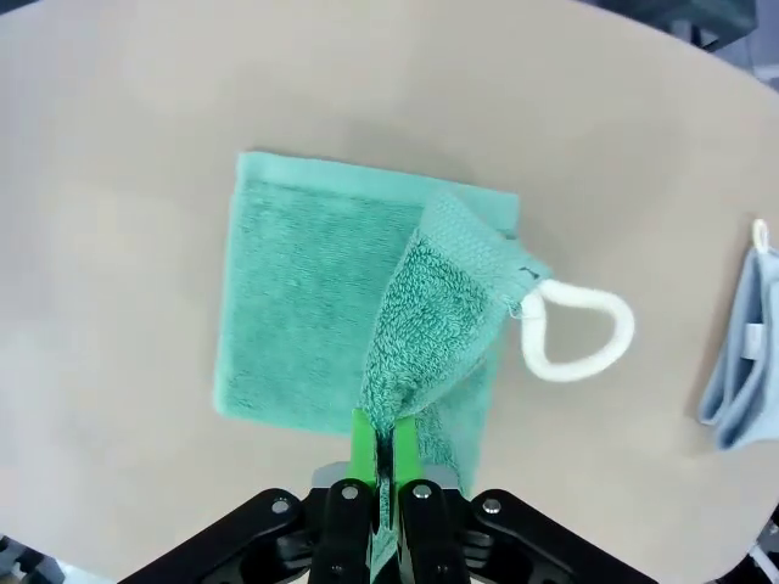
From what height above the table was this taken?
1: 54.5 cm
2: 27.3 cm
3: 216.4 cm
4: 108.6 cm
2
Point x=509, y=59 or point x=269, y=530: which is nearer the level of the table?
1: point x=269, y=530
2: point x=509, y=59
2
